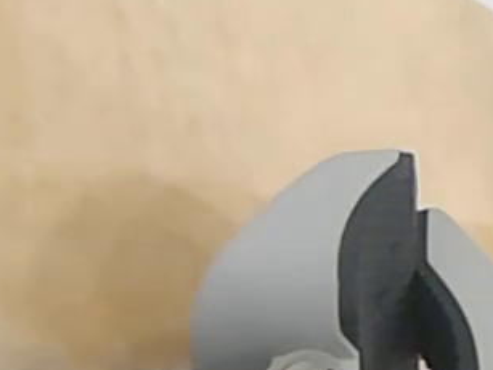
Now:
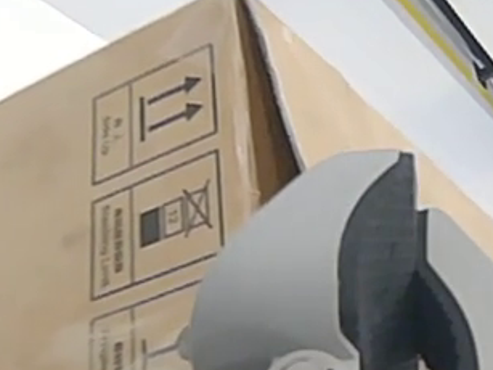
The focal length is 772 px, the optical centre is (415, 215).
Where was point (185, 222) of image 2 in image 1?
out of view
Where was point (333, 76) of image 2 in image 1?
out of view
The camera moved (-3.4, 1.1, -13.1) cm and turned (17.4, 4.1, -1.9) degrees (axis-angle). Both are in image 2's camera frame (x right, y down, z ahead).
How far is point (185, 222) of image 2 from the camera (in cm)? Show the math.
Match in image 1: out of view, so can't triangulate
Depth: about 21.4 cm
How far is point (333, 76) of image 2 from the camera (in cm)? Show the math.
Match in image 1: out of view, so can't triangulate
Depth: about 28.7 cm
